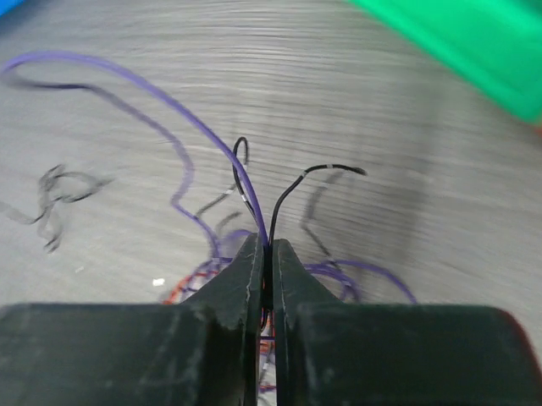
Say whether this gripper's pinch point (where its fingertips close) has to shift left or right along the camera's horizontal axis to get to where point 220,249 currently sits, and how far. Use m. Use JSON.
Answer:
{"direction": "left", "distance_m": 0.028}

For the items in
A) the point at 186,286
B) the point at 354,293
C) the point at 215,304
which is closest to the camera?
the point at 215,304

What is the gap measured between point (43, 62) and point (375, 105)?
0.249m

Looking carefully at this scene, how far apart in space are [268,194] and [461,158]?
0.094m

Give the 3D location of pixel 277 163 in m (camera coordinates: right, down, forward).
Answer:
(0.003, -0.021, 0.193)

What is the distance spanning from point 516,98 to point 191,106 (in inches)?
6.35

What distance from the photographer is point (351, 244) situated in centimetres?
17.9

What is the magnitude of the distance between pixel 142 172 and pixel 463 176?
0.185 m

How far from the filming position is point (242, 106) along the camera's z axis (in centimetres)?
19.9

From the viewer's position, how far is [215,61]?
0.204 meters

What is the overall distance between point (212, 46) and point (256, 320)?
6.85 inches

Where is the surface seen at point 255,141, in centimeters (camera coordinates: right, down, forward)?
(-0.8, -3.3, 19.8)

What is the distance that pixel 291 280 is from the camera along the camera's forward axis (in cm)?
9.7

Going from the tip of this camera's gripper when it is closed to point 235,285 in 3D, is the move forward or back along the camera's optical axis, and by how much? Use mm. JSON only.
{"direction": "back", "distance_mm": 57}

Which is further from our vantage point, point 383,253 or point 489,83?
point 383,253

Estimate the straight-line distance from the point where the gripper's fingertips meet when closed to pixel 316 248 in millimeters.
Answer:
45

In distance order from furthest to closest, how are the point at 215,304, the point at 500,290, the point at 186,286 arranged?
1. the point at 186,286
2. the point at 500,290
3. the point at 215,304

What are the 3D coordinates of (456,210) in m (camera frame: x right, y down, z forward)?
(0.080, 0.003, 0.156)

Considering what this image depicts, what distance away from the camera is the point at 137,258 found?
0.812ft

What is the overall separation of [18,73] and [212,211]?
21.0 cm

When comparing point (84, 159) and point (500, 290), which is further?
point (84, 159)

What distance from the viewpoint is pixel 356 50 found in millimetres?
169

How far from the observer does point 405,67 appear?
0.524 feet

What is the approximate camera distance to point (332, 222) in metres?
0.182

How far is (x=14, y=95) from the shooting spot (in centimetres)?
29.3

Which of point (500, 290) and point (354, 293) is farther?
point (354, 293)

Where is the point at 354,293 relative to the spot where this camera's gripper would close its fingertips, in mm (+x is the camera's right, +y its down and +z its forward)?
(42, 28, 31)
